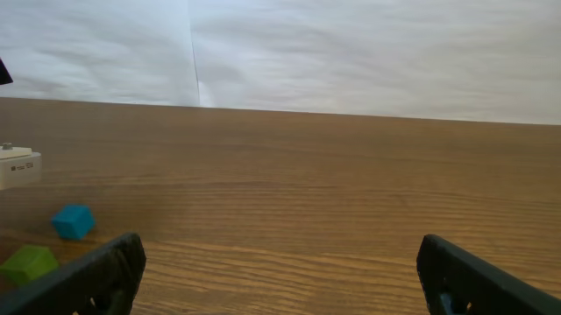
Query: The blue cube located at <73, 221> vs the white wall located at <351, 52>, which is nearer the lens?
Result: The blue cube
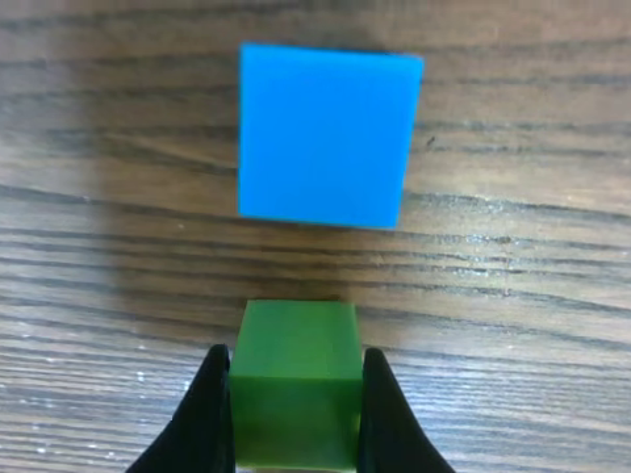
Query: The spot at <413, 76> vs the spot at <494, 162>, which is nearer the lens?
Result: The spot at <413, 76>
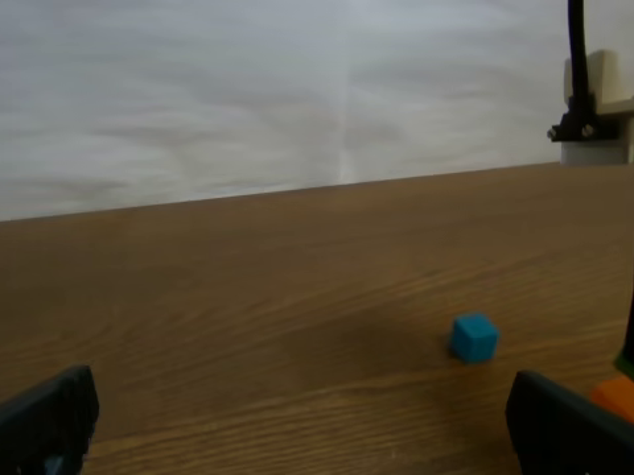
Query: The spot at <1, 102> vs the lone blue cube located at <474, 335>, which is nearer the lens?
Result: The lone blue cube located at <474, 335>
